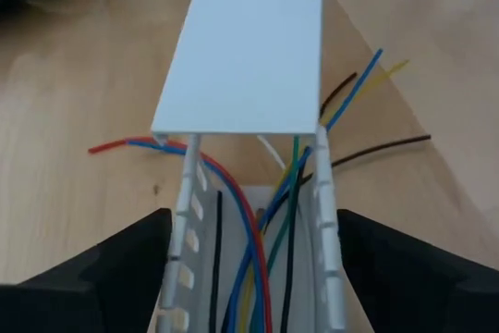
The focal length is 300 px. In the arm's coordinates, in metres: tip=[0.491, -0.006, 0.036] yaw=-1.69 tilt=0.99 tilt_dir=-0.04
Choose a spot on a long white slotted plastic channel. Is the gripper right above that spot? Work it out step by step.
Long white slotted plastic channel: at (250, 195)
Spot straight below the gripper: (260, 246)
Gap right in the picture ≈ -0.002 m
Gap up in the picture ≈ 0.028 m
Picture right, in the arm's axes = (cos(yaw), sin(yaw)) = (cos(-1.69), sin(-1.69)) = (-0.119, -0.993)
Picture up, in the arm's axes = (-sin(yaw), cos(yaw)) = (0.993, -0.119)
Move = gap right × picture right + gap up × picture up = -0.002 × (-0.119, -0.993) + 0.028 × (0.993, -0.119) = (0.028, -0.001) m
Target = tip + move = (0.491, -0.006) + (0.028, -0.001) = (0.519, -0.007) m
Length of the move = √(0.028² + (-0.001)²) = 0.028 m
Lined up (within 0.02 m)? 0.028 ≥ 0.02, so no
